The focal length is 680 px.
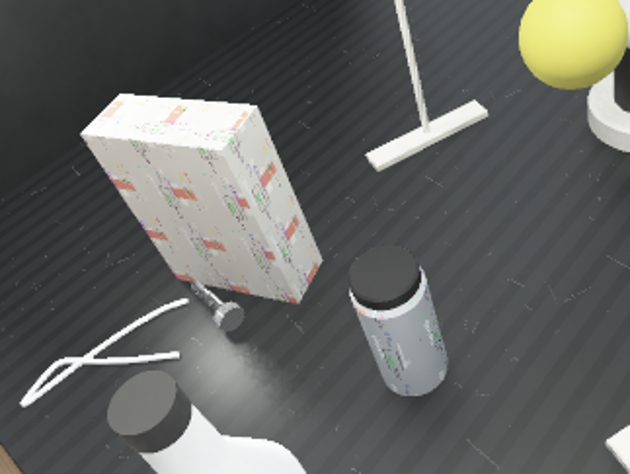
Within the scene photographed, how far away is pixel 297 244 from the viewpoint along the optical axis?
0.692m

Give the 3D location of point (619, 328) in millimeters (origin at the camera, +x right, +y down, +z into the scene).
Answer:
(273, 83, 583)

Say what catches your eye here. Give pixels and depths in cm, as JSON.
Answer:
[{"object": "box", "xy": [207, 192], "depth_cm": 62.2}, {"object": "bolt", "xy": [225, 315], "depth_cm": 69.7}]

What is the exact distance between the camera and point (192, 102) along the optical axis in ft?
2.051

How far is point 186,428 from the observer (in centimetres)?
30.8

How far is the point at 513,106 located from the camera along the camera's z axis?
0.827m

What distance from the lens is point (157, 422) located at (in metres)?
0.294

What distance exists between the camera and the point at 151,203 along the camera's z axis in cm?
68.2

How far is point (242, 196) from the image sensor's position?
60.2 centimetres

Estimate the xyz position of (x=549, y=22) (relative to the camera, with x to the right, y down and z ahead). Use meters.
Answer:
(0.147, -0.135, 0.402)

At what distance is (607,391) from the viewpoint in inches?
21.66
